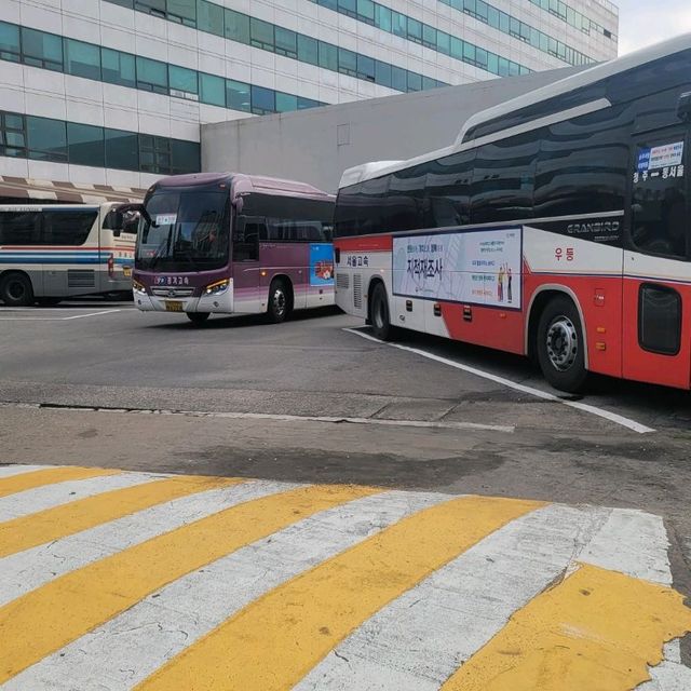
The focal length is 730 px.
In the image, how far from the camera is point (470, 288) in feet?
34.7

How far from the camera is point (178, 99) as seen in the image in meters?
39.2

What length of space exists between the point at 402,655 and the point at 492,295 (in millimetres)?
7498

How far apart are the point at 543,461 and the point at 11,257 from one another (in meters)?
22.2

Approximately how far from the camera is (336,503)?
4.87 meters

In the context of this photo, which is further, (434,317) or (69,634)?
(434,317)

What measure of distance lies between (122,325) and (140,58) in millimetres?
24569

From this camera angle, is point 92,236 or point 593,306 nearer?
point 593,306

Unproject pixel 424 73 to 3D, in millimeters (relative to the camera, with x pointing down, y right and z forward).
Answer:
(-19451, 5684, 52625)

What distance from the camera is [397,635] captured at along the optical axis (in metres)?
3.09

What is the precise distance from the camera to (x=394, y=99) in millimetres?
33562

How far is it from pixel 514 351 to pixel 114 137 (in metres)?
32.1

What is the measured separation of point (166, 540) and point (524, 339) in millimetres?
6206

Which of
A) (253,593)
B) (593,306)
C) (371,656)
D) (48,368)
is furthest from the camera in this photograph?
(48,368)

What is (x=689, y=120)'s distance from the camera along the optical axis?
21.6 ft

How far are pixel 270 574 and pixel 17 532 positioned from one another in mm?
1683

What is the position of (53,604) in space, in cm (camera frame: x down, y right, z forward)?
(119, -135, 339)

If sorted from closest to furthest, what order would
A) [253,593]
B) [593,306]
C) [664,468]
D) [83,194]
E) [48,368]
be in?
[253,593]
[664,468]
[593,306]
[48,368]
[83,194]

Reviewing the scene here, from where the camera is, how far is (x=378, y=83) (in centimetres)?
4922

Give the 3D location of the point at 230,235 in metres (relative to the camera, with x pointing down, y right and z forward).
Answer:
(-2.46, -2.58, 16.47)

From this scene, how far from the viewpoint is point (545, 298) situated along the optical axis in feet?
29.2

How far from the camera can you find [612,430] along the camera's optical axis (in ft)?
23.3

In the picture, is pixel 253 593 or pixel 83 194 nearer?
pixel 253 593
